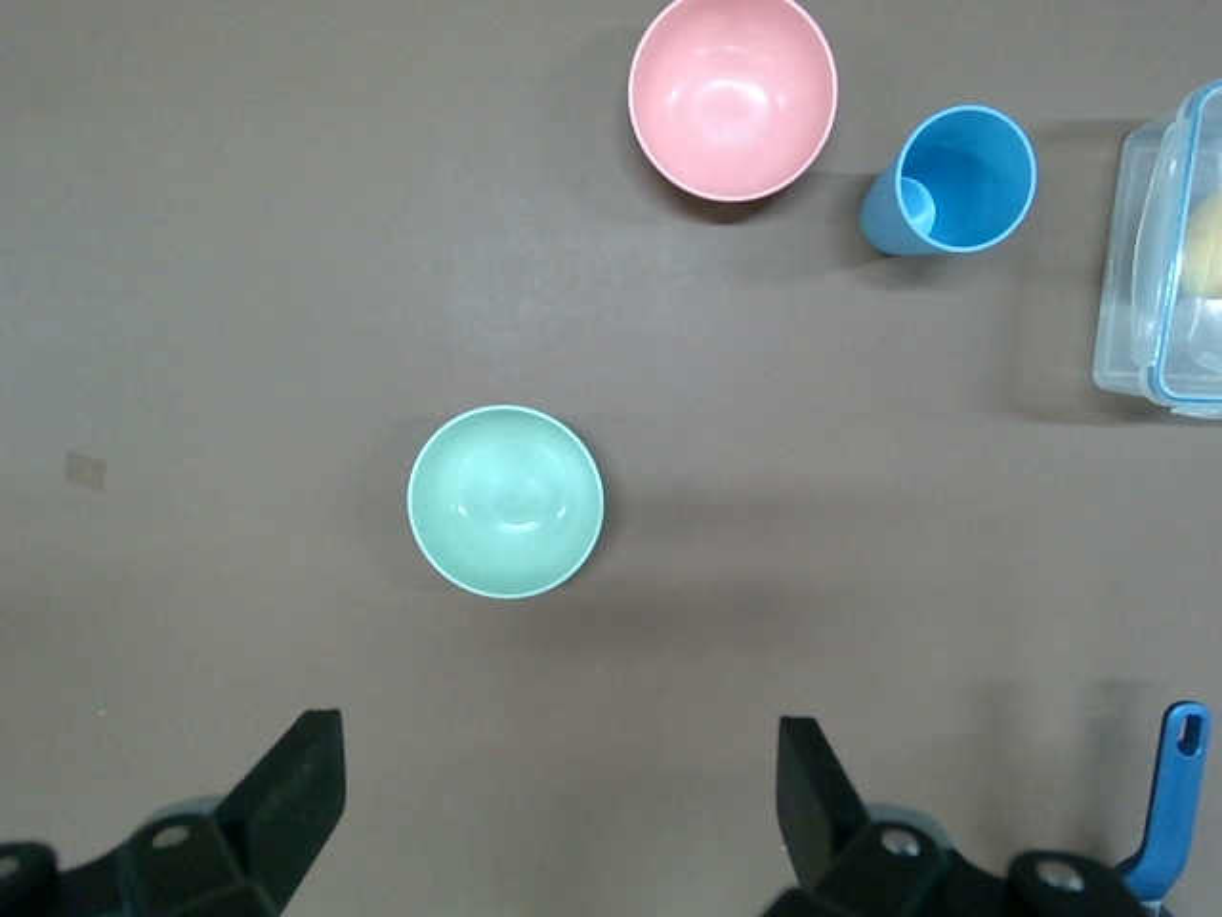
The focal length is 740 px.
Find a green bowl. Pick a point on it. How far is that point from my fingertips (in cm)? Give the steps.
Where the fingertips would meet: pixel (567, 730), depth ≈ 16.4 cm
Green bowl: pixel (503, 486), depth ≈ 54.7 cm
Forward = object depth - fingertip depth = 54.7 - 16.4 = 38.3 cm
Right of the fingertips ≈ -7.2 cm
Down from the fingertips ≈ -4.2 cm
Total distance = √(forward² + right² + down²) = √(38.3² + (-7.2)² + (-4.2)²) = 39.2 cm
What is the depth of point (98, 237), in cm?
53.5
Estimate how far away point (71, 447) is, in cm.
55.4
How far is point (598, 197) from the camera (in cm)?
53.1
